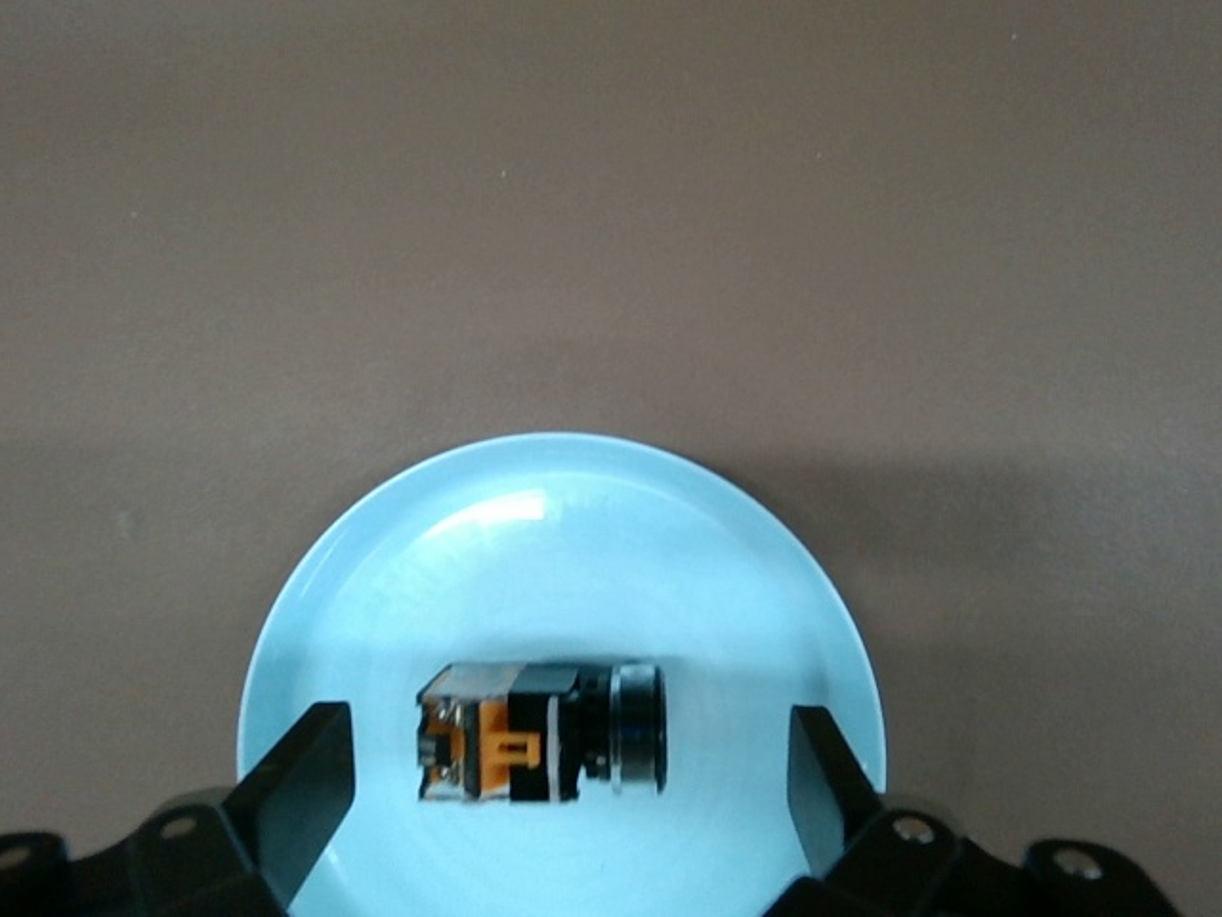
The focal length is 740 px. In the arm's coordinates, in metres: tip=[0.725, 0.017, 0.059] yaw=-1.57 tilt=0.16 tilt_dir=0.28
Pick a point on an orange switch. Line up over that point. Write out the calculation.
Orange switch: pixel (543, 732)
Spot straight below the gripper: (584, 709)
Error right in the picture ~ -0.011 m
Error up in the picture ~ -0.005 m
Picture right, in the arm's axes = (cos(yaw), sin(yaw)) = (cos(-1.57), sin(-1.57)) = (0.001, -1.000)
Picture up, in the arm's axes = (-sin(yaw), cos(yaw)) = (1.000, 0.001)
Move = error right * picture right + error up * picture up = -0.011 * (0.001, -1.000) + (-0.005) * (1.000, 0.001) = (-0.005, 0.011) m
Goal = tip + move = (0.725, 0.017) + (-0.005, 0.011) = (0.720, 0.028) m
Distance to move = sqrt((-0.005)**2 + 0.011**2) = 0.012 m
Lined up to begin with (within 0.02 m)? 0.012 < 0.02, so yes
